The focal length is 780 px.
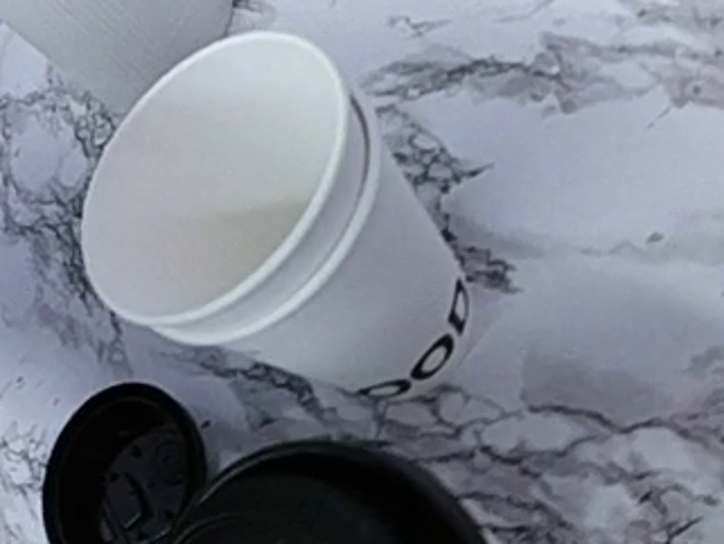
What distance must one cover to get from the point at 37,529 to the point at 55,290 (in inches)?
5.28

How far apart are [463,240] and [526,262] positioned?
29mm

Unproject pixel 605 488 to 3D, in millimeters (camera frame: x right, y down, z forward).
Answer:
(80, 71, 241)

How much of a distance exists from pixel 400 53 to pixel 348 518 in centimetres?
26.9

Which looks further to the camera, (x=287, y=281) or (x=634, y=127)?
(x=634, y=127)

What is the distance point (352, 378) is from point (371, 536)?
0.110 meters

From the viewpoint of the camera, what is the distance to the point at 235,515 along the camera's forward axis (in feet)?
0.524

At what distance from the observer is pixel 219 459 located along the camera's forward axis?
318mm

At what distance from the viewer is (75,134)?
1.556 ft

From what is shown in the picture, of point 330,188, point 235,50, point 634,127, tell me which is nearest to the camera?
point 330,188

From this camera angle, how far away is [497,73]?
33.4cm

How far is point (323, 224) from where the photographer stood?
0.183 metres

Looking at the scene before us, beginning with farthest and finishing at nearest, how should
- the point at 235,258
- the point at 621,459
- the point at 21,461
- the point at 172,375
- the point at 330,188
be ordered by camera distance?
the point at 21,461 > the point at 172,375 > the point at 235,258 > the point at 621,459 > the point at 330,188

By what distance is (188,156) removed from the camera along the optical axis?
0.243m

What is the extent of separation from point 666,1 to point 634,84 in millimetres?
48

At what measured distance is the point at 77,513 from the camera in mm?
328

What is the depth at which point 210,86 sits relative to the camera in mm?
231

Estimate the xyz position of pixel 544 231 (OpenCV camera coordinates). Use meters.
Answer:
(0.069, -0.016, 0.292)

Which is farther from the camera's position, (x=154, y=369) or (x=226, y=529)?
(x=154, y=369)

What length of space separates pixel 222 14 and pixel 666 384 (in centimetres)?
32.9

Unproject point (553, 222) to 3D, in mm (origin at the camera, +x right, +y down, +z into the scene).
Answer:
(73, -20, 292)

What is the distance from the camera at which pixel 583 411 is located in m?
0.256

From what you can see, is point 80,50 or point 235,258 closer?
point 235,258
